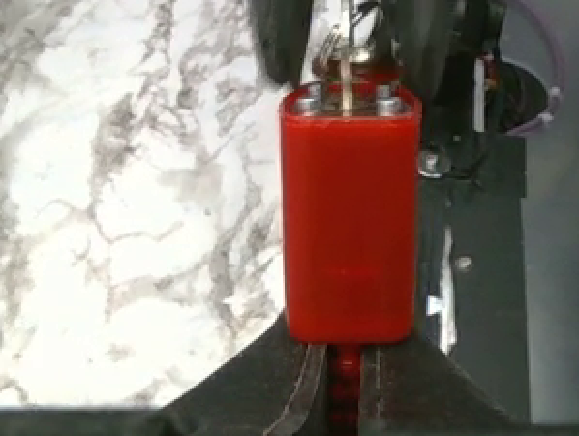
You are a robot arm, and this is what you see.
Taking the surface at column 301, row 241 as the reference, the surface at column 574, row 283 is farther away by 18.1 in.
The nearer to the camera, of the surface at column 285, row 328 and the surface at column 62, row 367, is the surface at column 285, row 328.
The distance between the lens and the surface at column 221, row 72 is 27.9 in.
